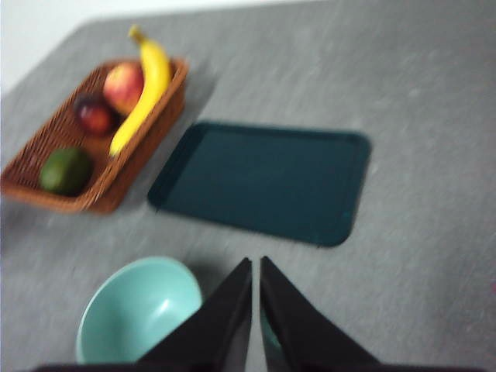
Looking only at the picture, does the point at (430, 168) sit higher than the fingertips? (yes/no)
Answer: yes
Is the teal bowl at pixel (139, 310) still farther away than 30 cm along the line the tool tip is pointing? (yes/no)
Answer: no
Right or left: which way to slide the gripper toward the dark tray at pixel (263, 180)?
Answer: right
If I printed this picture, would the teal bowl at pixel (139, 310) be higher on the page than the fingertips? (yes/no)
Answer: no
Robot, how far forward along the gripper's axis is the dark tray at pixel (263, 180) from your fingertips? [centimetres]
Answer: 30.5
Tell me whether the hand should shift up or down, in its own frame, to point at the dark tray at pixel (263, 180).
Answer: down
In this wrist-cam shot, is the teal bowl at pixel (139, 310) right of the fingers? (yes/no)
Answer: no
